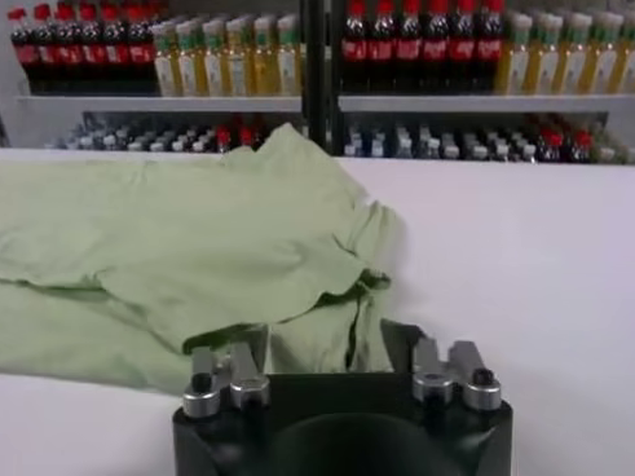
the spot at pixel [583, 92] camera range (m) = 1.165
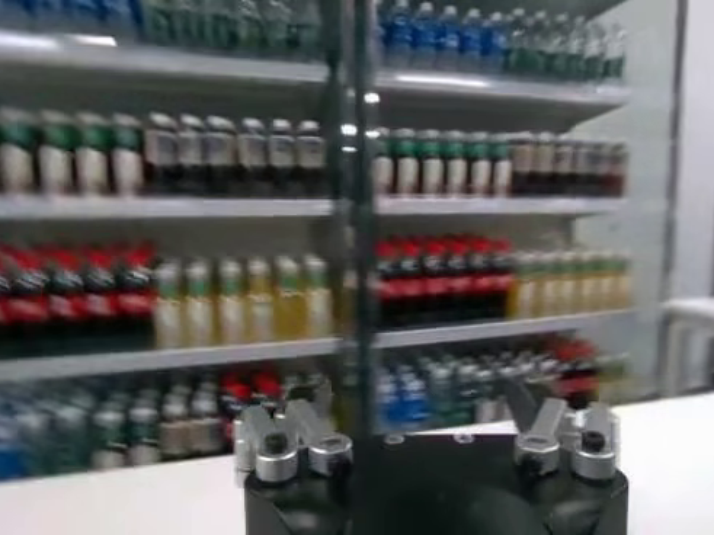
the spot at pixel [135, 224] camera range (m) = 1.431
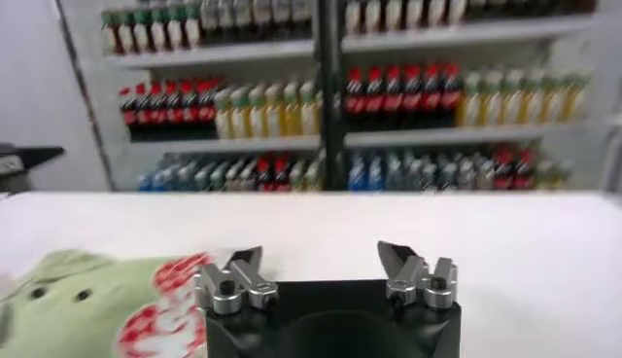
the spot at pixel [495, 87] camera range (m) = 1.179
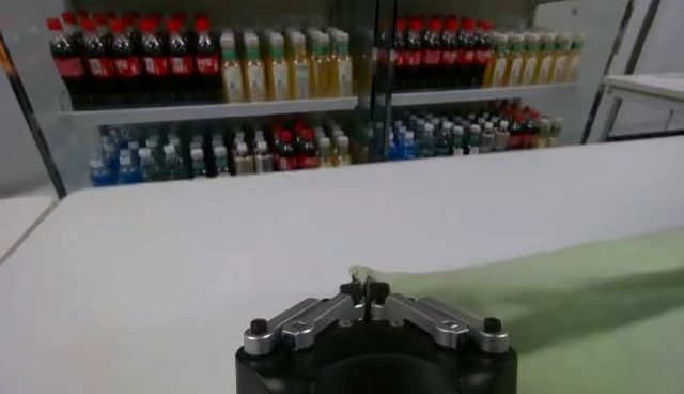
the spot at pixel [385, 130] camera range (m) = 1.216
